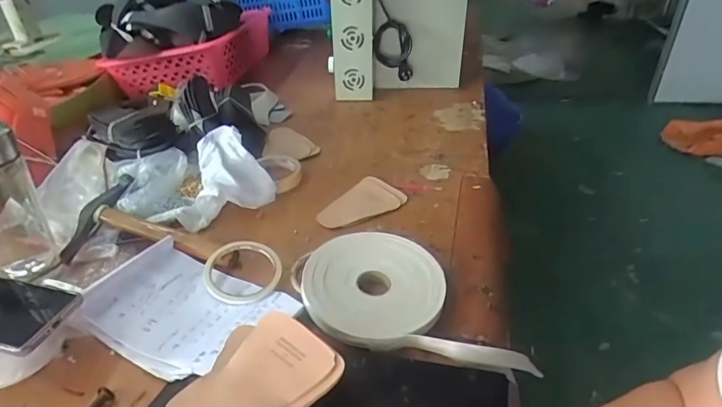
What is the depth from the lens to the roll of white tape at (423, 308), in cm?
51.7
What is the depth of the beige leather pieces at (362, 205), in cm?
67.6
